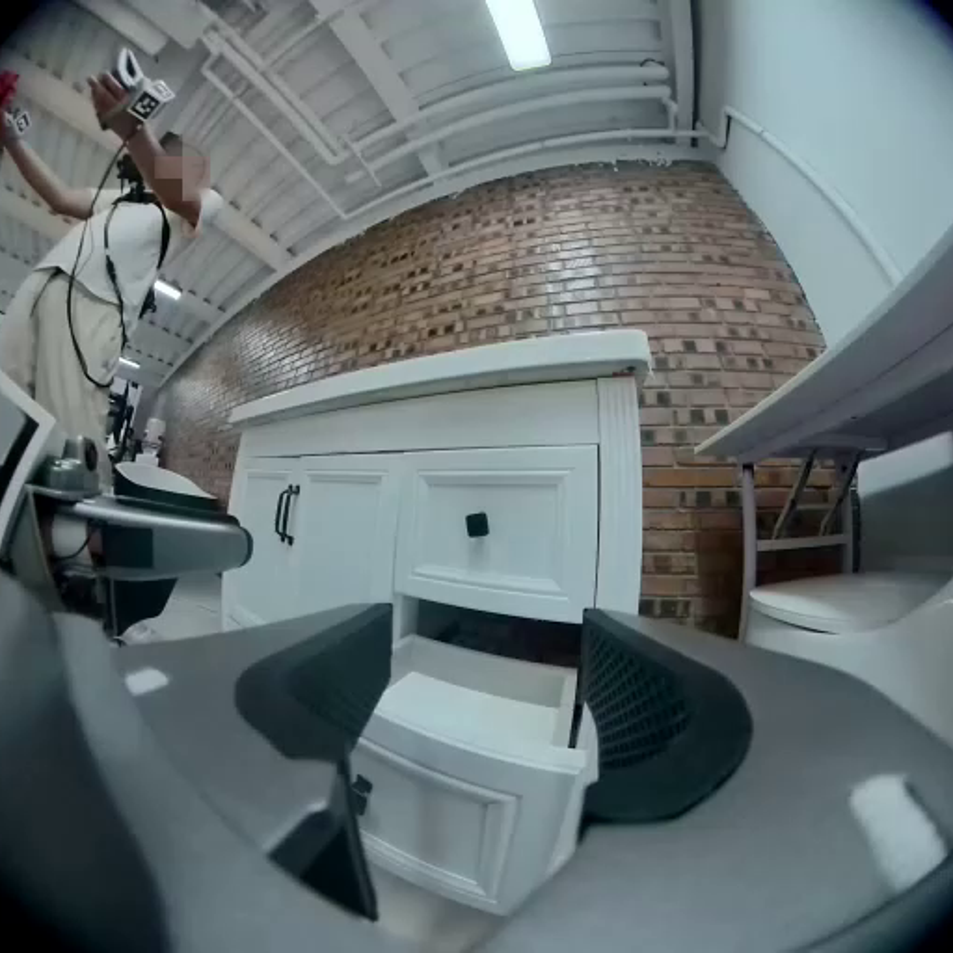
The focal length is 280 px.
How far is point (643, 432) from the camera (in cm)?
73.4
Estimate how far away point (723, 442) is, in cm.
45.4
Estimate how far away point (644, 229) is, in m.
0.809
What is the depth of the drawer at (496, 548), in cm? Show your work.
Physical size: about 21.0 cm
Endpoints: (494, 610), (501, 448)
Apparent size = sqrt((501 - 494)^2 + (610 - 448)^2) = 162 px
Depth = focal length * physical size / apparent size = 280 * 21.0 / 162 = 36.3 cm
